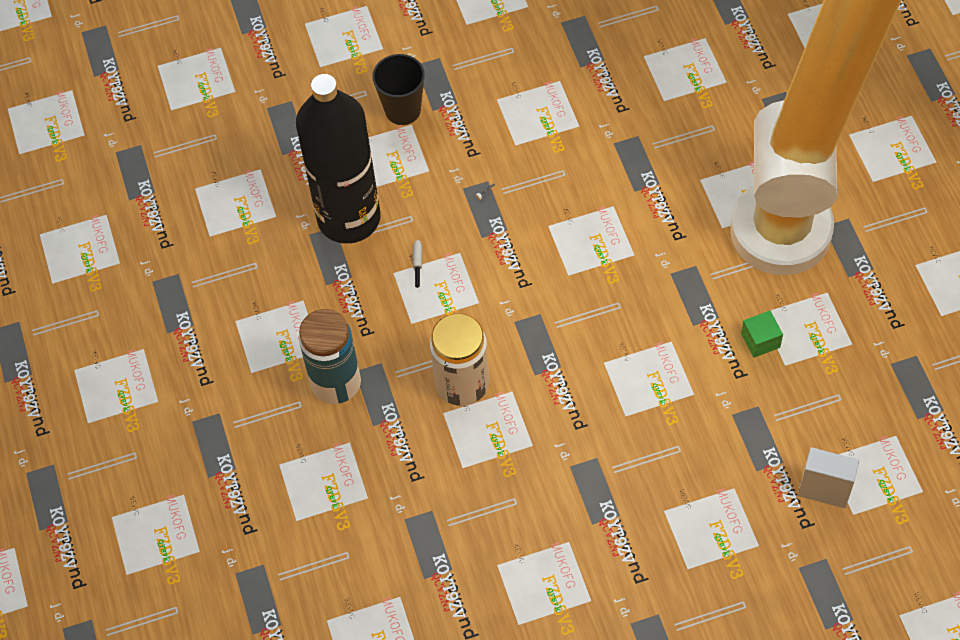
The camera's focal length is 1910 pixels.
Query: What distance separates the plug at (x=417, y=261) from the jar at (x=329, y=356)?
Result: ~26 cm
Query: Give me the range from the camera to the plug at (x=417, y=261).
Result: ~256 cm
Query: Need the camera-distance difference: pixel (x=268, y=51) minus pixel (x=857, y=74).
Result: ~56 cm
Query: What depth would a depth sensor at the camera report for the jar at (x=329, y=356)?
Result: ~236 cm
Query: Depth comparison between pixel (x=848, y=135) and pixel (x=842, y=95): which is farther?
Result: Pixel (x=848, y=135)
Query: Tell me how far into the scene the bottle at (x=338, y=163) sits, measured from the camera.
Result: ~242 cm
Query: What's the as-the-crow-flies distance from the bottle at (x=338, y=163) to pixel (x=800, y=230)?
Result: ~61 cm
